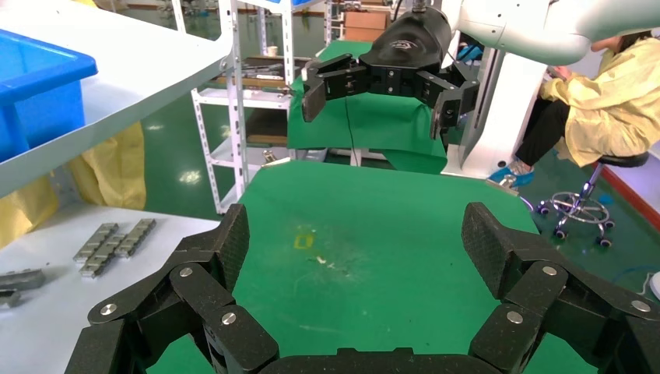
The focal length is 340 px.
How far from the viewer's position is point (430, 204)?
71.4 cm

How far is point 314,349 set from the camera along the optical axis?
0.43 m

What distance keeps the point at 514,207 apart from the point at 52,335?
888 millimetres

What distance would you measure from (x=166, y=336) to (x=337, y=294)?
0.43m

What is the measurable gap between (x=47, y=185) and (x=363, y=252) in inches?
28.65

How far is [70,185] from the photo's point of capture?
81.2 cm

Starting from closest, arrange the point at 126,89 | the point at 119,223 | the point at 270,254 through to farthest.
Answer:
1. the point at 126,89
2. the point at 270,254
3. the point at 119,223

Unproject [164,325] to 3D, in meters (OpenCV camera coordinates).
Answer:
(-0.049, 0.039, 0.098)

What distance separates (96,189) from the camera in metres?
0.84

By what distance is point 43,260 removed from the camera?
2.220 ft

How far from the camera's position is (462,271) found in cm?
56.3

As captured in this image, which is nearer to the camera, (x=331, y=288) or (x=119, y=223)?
(x=331, y=288)

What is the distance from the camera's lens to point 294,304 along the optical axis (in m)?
0.49

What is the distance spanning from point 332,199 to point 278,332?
31.7 cm

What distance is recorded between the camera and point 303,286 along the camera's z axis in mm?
517

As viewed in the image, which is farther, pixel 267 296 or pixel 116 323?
pixel 267 296

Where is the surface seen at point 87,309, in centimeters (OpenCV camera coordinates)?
(-42.7, 20.8, 58.8)

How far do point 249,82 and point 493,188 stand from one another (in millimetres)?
1226

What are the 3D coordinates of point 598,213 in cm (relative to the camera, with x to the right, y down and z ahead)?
(176.9, 14.5, 221.4)

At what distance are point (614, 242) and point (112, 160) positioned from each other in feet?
8.37

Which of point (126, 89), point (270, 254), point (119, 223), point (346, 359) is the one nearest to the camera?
point (346, 359)

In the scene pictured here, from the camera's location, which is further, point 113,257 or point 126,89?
point 113,257

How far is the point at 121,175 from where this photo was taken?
0.86 m
